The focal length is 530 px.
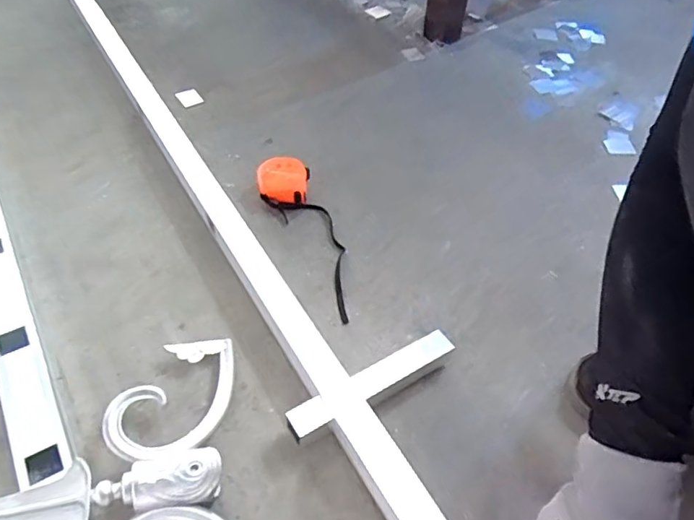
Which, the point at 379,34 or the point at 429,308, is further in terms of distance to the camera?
the point at 379,34

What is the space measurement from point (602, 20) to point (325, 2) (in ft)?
1.899

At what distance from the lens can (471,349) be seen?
557 millimetres

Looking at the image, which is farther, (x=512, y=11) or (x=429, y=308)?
(x=512, y=11)

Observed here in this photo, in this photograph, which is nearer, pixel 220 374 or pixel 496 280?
pixel 220 374

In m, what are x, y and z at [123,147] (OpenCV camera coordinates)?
(-0.311, -0.157, 0.736)

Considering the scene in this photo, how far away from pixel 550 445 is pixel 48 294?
53.7cm

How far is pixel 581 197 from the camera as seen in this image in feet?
2.356

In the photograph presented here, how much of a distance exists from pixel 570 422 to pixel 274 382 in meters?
0.285

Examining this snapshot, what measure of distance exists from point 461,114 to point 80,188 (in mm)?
582

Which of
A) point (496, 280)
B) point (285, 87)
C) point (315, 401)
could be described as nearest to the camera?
point (315, 401)

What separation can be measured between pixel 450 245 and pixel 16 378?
48.4 cm

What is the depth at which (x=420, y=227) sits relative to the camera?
676 millimetres

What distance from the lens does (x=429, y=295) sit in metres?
0.602

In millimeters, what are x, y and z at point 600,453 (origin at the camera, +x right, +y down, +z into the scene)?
(176, 135, 373)

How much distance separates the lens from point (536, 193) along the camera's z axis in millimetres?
725

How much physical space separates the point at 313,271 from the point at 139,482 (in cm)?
28.7

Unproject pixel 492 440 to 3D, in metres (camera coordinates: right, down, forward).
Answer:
(0.135, 0.168, 0.498)

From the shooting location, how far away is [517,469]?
0.480 metres

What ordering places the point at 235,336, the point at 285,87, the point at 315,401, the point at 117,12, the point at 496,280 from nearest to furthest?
the point at 315,401, the point at 235,336, the point at 496,280, the point at 285,87, the point at 117,12

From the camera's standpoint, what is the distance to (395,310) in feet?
1.916

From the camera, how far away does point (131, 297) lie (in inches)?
22.75

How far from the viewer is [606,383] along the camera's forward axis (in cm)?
38.0
